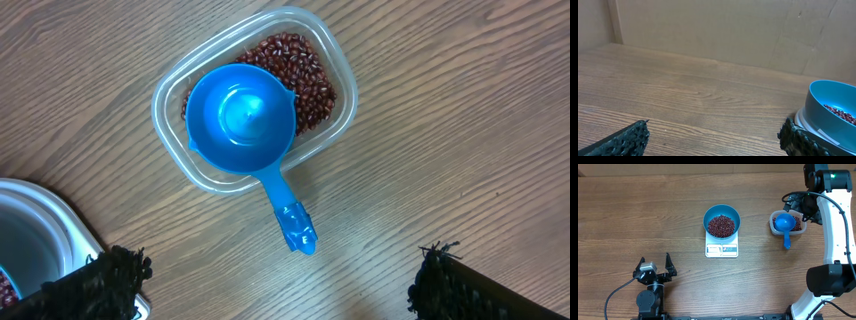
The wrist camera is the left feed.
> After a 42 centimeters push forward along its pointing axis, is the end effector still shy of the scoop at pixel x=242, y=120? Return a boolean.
false
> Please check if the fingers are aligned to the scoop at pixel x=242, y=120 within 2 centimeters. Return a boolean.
false
